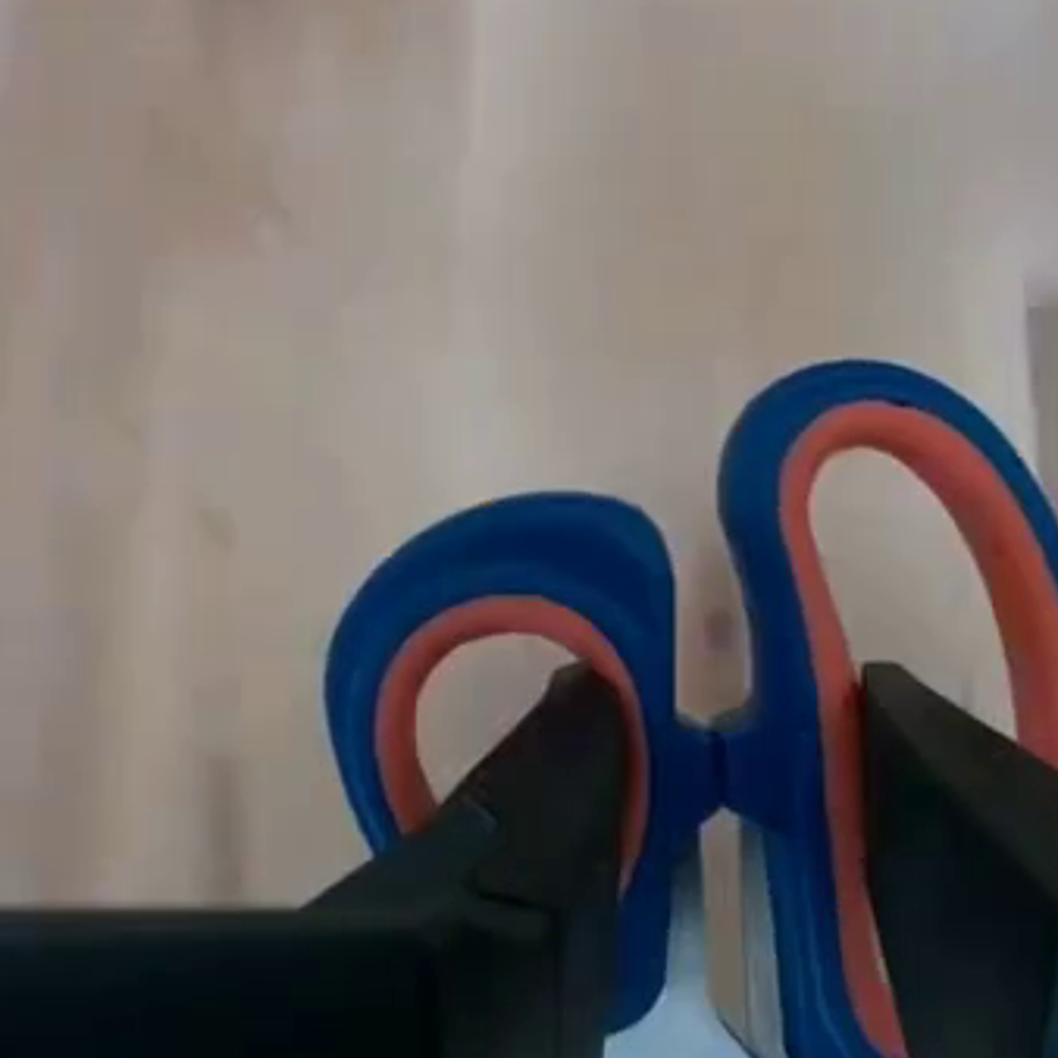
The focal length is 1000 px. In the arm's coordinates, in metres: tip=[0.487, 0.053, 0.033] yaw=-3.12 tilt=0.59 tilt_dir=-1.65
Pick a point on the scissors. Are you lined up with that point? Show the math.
Scissors: pixel (539, 564)
Where the gripper would land: (730, 691)
Gap right in the picture: about -0.021 m
Gap up in the picture: about 0.011 m
Picture right, in the arm's axes = (cos(yaw), sin(yaw)) = (cos(-3.12), sin(-3.12)) = (-1.000, -0.022)
Picture up, in the arm's axes = (-sin(yaw), cos(yaw)) = (0.022, -1.000)
Move = gap right * picture right + gap up * picture up = -0.021 * (-1.000, -0.022) + 0.011 * (0.022, -1.000) = (0.021, -0.011) m
New position = tip + move = (0.487, 0.053) + (0.021, -0.011) = (0.508, 0.042) m
Length of the move = sqrt(0.021^2 + (-0.011)^2) = 0.024 m
Lined up (within 0.02 m)? 0.024 >= 0.02, so no
